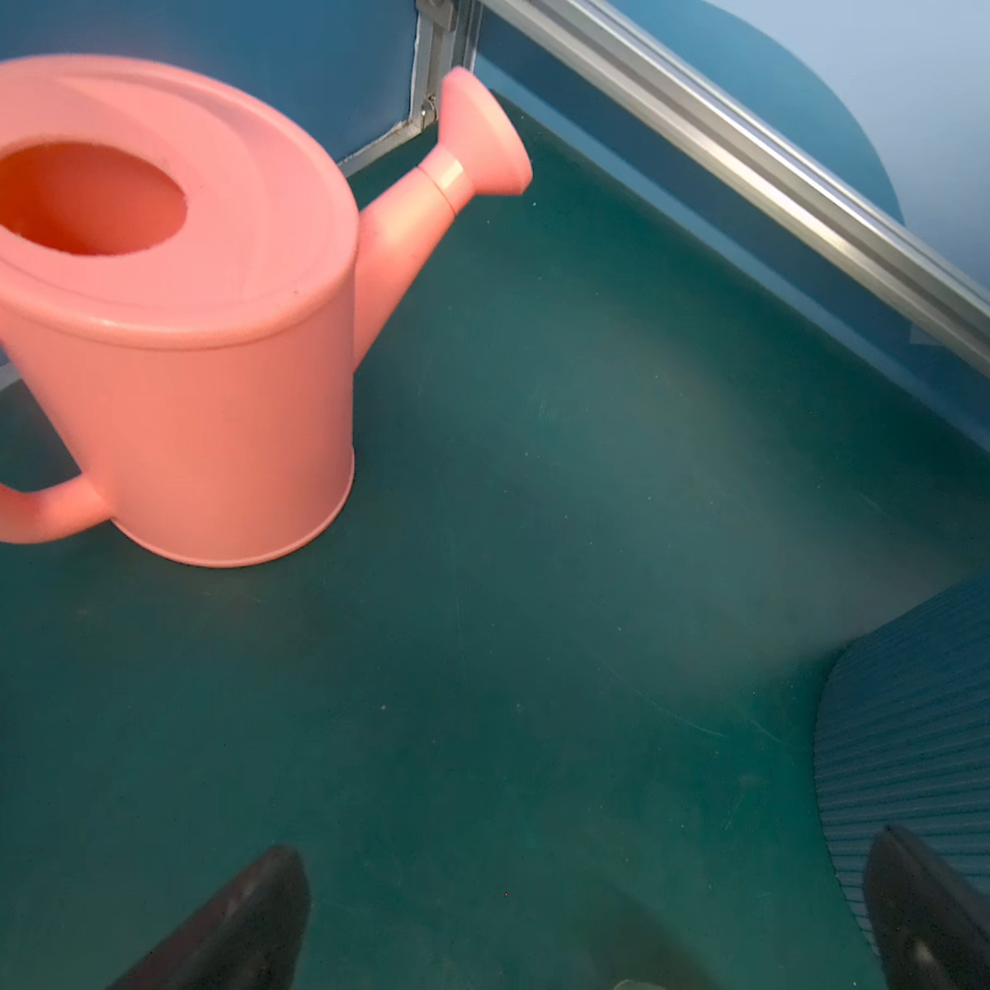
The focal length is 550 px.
By how much, and which way, is the pink watering can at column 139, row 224 off to the side of the gripper (centimetres)? Number only. Positive means right. -11.9
How much farther forward along the approach axis is the pink watering can than the fingertips (centimetres)? Number only. 11.4
